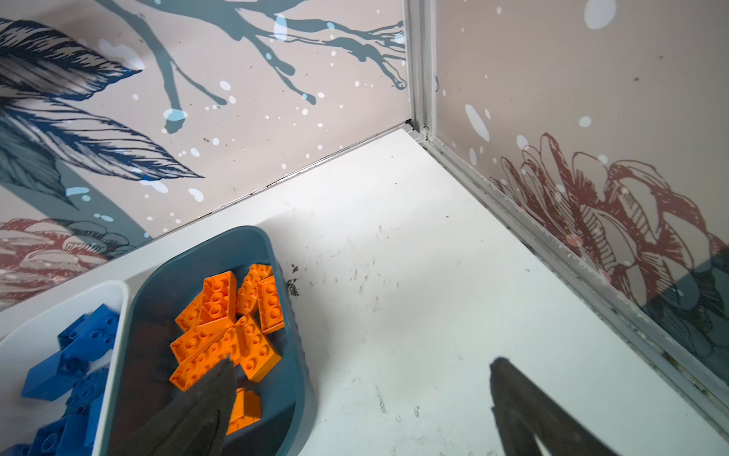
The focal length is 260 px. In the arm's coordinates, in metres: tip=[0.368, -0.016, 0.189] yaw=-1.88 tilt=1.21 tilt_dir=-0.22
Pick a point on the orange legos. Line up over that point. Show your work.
Orange legos: at (233, 328)
Going straight down, the gripper lands at: (407, 427)
Gap right in the picture ≈ -0.181 m
Gap up in the picture ≈ 0.086 m
Picture right, in the arm's axes = (cos(yaw), sin(yaw)) = (cos(-1.88), sin(-1.88)) = (-0.304, -0.953)
Picture up, in the arm's axes = (-sin(yaw), cos(yaw)) = (0.953, -0.304)
Move = gap right · picture right + gap up · picture up = -0.181 · (-0.304, -0.953) + 0.086 · (0.953, -0.304) = (0.137, 0.146) m
Target = tip + move = (0.368, -0.016) + (0.137, 0.146) = (0.505, 0.130) m
Length of the move = √(0.137² + 0.146²) = 0.200 m
Lined up to begin with (within 0.02 m)? 0.200 ≥ 0.02, so no
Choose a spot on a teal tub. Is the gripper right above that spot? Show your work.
Teal tub: at (221, 252)
Going straight down, the gripper lands at: (407, 427)
Gap right in the picture ≈ -0.215 m
Gap up in the picture ≈ 0.173 m
Picture right, in the arm's axes = (cos(yaw), sin(yaw)) = (cos(-1.88), sin(-1.88)) = (-0.304, -0.953)
Picture up, in the arm's axes = (-sin(yaw), cos(yaw)) = (0.953, -0.304)
Move = gap right · picture right + gap up · picture up = -0.215 · (-0.304, -0.953) + 0.173 · (0.953, -0.304) = (0.230, 0.152) m
Target = tip + move = (0.368, -0.016) + (0.230, 0.152) = (0.598, 0.136) m
Length of the move = √(0.230² + 0.152²) = 0.276 m
Lined up (within 0.02 m)? 0.276 ≥ 0.02, so no
